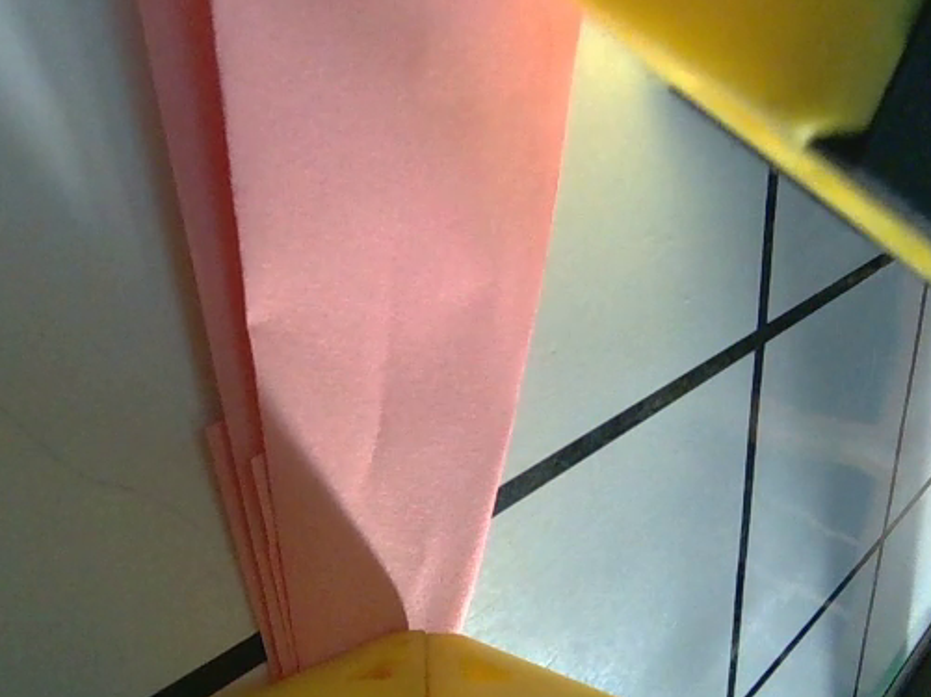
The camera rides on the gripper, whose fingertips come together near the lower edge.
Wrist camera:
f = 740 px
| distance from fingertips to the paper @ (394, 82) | 7 cm |
